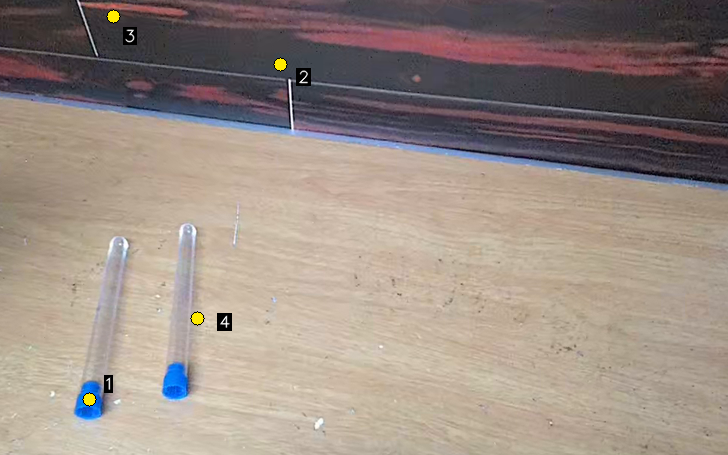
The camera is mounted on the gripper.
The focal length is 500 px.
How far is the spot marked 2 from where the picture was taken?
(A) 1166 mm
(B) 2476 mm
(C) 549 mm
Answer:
C
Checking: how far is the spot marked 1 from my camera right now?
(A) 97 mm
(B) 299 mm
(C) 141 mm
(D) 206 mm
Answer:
B
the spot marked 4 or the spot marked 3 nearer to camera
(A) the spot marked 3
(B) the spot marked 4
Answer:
B
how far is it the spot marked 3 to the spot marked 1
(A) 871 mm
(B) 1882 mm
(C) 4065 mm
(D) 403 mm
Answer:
D
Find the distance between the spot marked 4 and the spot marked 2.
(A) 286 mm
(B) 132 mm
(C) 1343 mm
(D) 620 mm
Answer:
A
